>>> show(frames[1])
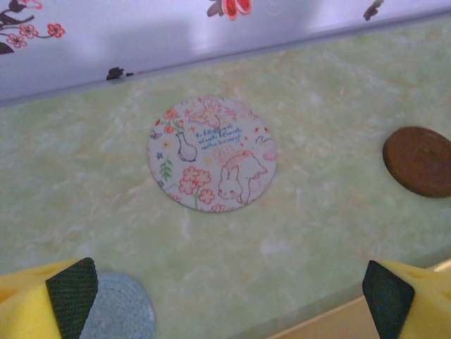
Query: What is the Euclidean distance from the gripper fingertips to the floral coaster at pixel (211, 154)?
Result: Around 28.6 centimetres
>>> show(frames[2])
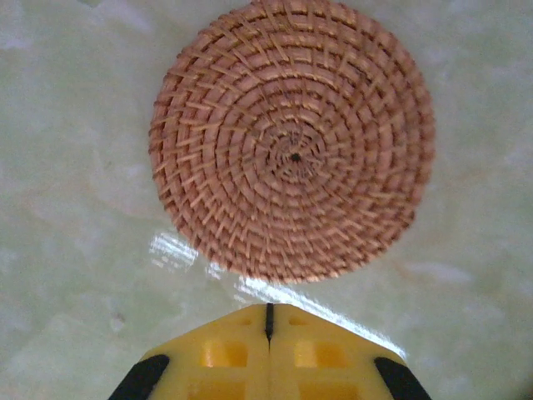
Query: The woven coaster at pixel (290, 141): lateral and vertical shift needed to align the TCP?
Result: 0.7 centimetres to the right, 3.1 centimetres up
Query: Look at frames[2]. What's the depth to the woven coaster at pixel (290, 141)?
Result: Around 12.4 centimetres
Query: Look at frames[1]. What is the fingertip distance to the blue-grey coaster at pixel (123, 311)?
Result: Around 24.1 centimetres
